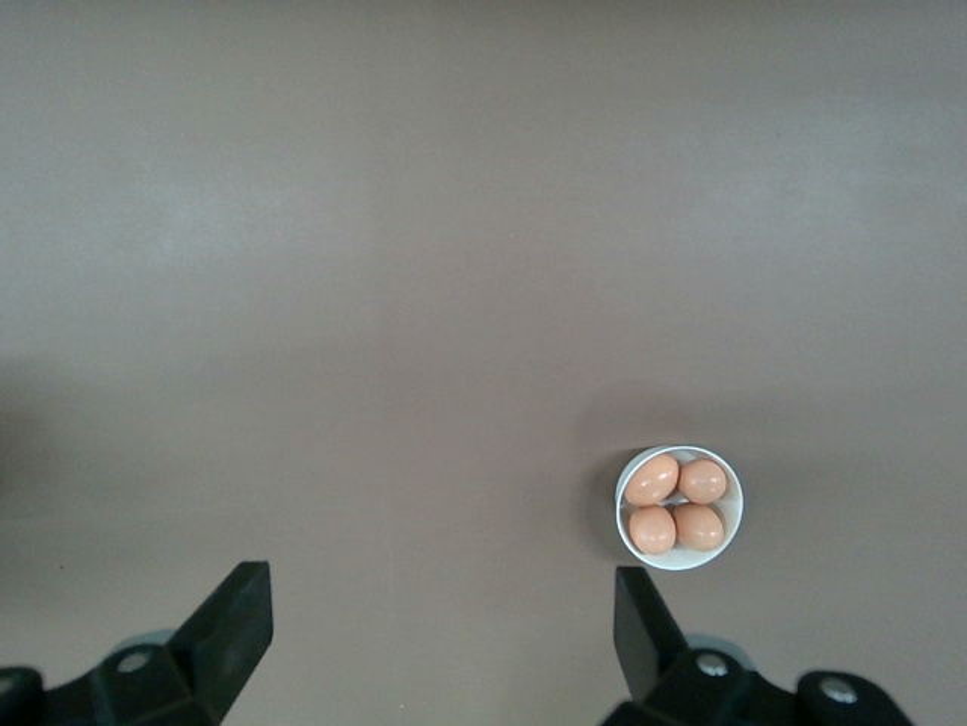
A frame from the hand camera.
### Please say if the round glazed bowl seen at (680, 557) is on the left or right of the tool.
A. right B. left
A

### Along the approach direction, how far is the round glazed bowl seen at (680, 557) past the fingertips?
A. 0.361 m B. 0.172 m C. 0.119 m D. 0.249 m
A

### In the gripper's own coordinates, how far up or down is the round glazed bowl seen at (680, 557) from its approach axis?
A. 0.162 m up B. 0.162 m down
B

